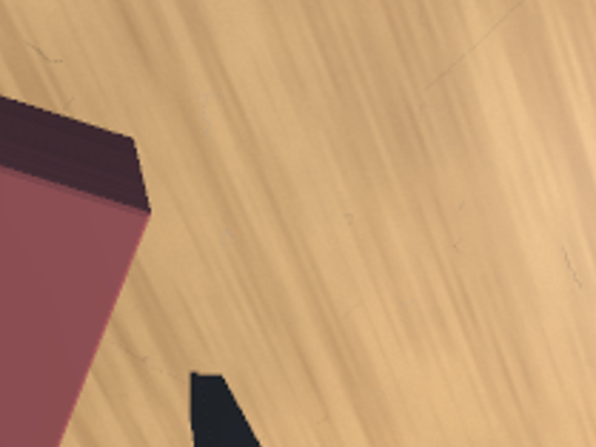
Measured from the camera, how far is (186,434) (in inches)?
8.11

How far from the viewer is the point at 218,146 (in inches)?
7.04

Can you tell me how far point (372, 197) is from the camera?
0.193 metres

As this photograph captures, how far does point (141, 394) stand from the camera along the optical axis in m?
0.199

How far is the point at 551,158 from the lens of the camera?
19.9 centimetres

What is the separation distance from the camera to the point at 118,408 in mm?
199
